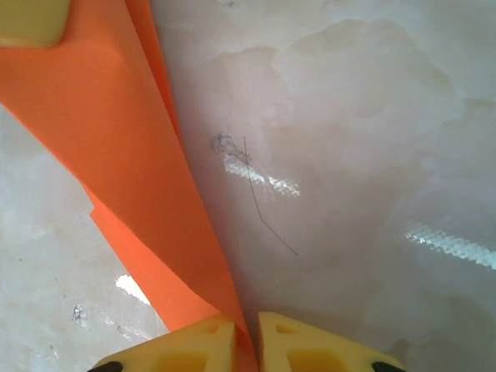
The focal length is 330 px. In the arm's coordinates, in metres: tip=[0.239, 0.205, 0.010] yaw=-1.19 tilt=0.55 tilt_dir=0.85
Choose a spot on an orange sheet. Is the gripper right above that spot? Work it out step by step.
Orange sheet: pixel (92, 96)
Spot straight below the gripper: (249, 327)
Gap right in the picture: about -0.031 m
Gap up in the picture: about 0.061 m
Picture right, in the arm's axes = (cos(yaw), sin(yaw)) = (cos(-1.19), sin(-1.19)) = (0.372, -0.928)
Picture up, in the arm's axes = (-sin(yaw), cos(yaw)) = (0.928, 0.372)
Move = gap right * picture right + gap up * picture up = -0.031 * (0.372, -0.928) + 0.061 * (0.928, 0.372) = (0.045, 0.051) m
Target = tip + move = (0.239, 0.205) + (0.045, 0.051) = (0.284, 0.256) m
Distance to move = sqrt(0.045^2 + 0.051^2) = 0.068 m
Lined up (within 0.02 m)? 0.068 >= 0.02, so no
